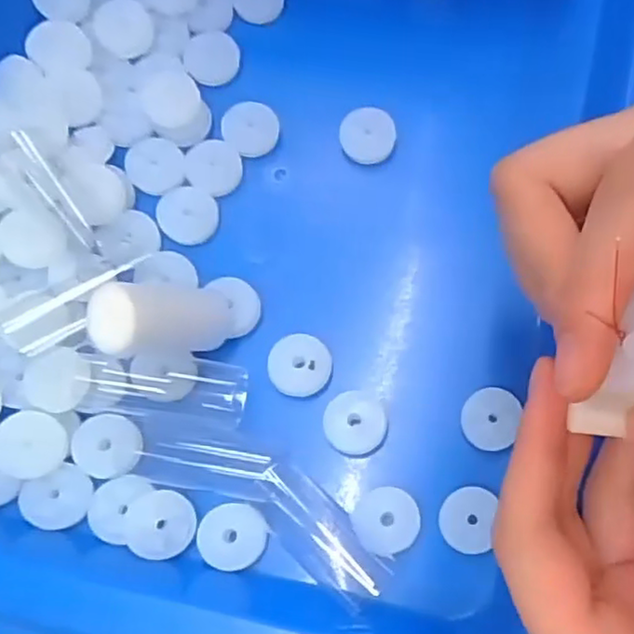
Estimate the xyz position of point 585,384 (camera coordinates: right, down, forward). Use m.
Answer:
(0.051, 0.013, 0.118)

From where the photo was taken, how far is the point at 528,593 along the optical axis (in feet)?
0.448

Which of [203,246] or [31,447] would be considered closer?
[31,447]

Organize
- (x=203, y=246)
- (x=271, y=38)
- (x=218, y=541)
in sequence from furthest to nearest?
(x=271, y=38) → (x=203, y=246) → (x=218, y=541)

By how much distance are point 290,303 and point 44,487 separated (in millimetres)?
100

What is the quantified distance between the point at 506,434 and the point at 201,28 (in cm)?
20.1

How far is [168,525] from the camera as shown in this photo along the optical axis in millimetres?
210

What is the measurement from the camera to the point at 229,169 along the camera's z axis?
0.857ft

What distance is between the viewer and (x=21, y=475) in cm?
21.8

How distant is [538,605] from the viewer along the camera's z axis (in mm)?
134

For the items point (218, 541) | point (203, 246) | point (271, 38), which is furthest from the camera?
point (271, 38)

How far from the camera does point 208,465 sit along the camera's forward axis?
219 millimetres

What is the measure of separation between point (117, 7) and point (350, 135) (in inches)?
3.98

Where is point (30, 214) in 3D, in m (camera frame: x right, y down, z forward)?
(-0.096, -0.033, 0.252)

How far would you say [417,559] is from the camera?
0.199m

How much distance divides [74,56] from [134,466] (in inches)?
6.26

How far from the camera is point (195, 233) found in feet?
0.836

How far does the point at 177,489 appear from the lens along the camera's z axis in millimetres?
215

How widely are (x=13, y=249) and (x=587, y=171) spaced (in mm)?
192

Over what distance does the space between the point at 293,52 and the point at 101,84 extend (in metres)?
0.076

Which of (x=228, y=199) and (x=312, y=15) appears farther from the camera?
(x=312, y=15)

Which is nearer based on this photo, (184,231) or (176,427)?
(176,427)

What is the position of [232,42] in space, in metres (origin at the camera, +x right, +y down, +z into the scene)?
(-0.030, -0.106, 0.283)
